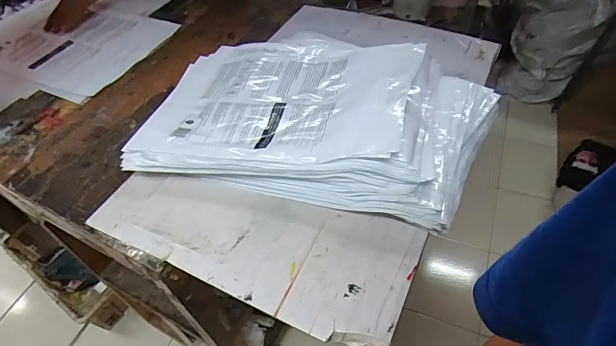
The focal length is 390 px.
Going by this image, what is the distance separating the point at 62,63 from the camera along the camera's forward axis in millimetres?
914

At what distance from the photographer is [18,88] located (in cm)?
84.9

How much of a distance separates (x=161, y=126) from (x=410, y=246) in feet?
1.502

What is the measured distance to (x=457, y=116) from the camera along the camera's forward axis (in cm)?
63.2

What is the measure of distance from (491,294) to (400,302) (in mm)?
183

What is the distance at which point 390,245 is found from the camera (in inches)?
20.73

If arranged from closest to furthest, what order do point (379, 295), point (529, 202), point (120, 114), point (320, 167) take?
point (379, 295) → point (320, 167) → point (120, 114) → point (529, 202)

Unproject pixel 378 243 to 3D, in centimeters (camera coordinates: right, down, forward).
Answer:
(9.5, 9.5, 52.9)

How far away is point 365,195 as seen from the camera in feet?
1.770

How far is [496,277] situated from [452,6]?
160.3 centimetres

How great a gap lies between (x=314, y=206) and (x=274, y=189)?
2.58 inches

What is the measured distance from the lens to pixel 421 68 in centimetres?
65.9

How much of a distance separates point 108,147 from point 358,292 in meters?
0.510

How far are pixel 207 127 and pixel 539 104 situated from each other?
172.7 cm

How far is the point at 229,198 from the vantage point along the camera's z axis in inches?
23.08

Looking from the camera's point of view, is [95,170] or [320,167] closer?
[320,167]

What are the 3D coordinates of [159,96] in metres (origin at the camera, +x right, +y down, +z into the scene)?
(-0.301, -0.155, 0.793)

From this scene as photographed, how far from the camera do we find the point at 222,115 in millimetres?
676

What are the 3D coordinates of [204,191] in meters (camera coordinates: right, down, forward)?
(-0.159, 0.029, 0.599)

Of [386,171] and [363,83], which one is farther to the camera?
[363,83]

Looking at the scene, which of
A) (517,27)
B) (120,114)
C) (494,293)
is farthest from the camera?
(517,27)

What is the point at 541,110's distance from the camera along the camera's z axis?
72.32 inches

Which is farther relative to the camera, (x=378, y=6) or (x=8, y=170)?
(x=378, y=6)
